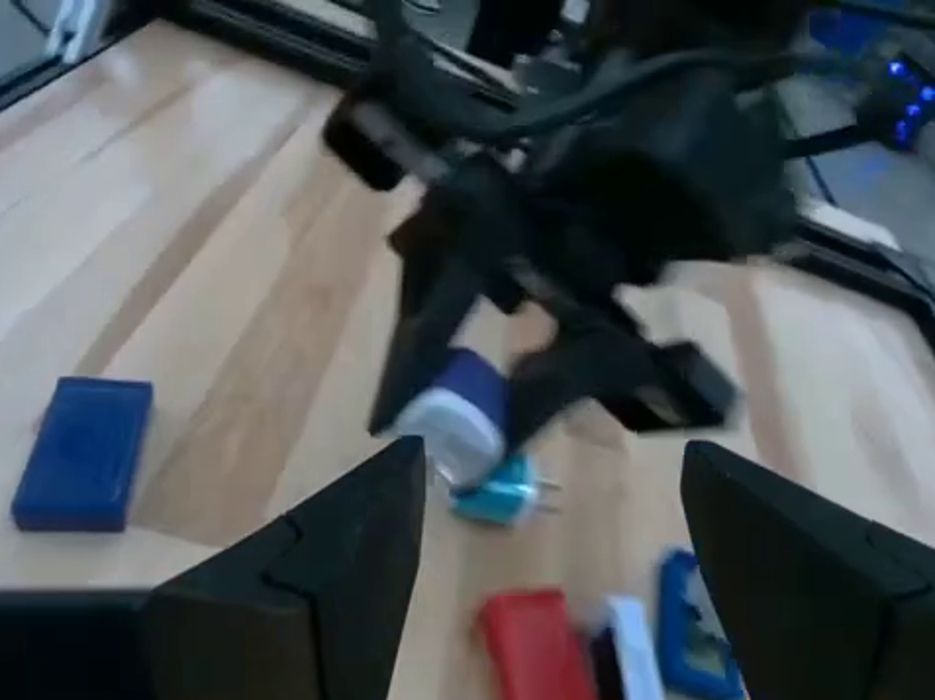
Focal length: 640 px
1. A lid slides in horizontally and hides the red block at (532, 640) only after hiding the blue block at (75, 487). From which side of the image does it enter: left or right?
left
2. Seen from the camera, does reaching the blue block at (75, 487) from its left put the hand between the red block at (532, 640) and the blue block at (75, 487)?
no
